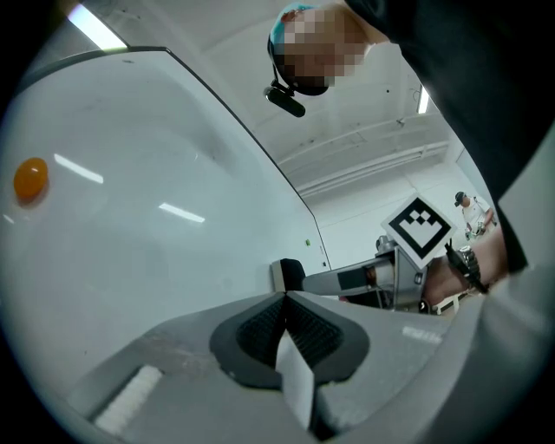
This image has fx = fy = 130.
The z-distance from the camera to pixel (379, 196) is 81.5 in.
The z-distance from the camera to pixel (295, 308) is 3.3 in.
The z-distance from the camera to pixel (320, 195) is 103.4 in.
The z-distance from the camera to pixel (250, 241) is 8.3 in.
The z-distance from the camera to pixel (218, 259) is 5.6 in.
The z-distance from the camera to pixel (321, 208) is 99.2 in.
